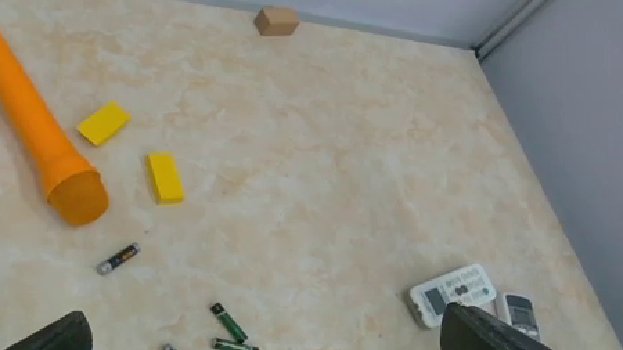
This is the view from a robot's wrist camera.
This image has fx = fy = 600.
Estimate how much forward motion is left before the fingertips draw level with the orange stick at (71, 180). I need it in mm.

approx. 270 mm

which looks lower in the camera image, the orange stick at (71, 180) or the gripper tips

the gripper tips

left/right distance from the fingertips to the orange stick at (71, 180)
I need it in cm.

16.5 cm to the left

